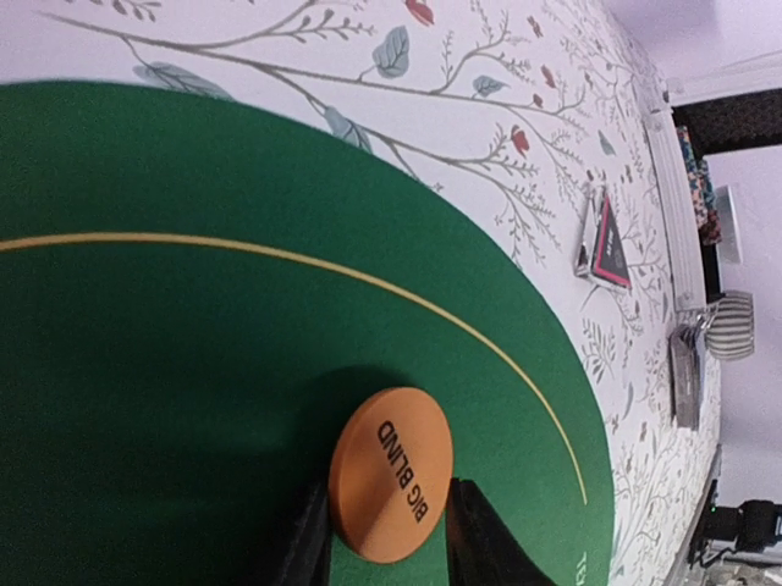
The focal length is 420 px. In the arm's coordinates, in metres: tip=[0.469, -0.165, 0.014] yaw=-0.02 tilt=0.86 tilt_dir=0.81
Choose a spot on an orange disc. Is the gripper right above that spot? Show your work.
Orange disc: at (392, 463)
Where the gripper would land: (383, 495)
Error right in the picture ≈ 0.003 m
Error up in the picture ≈ 0.008 m
Picture right, in the arm's axes = (cos(yaw), sin(yaw)) = (cos(-0.02), sin(-0.02)) = (1.000, -0.020)
Picture up, in the arm's axes = (-sin(yaw), cos(yaw)) = (0.020, 1.000)
Move = error right × picture right + error up × picture up = 0.003 × (1.000, -0.020) + 0.008 × (0.020, 1.000) = (0.003, 0.008) m
Target = tip + move = (0.469, -0.165) + (0.003, 0.008) = (0.472, -0.157) m
Length of the move = √(0.003² + 0.008²) = 0.009 m
Lined up (within 0.02 m)? 0.009 < 0.02, so yes
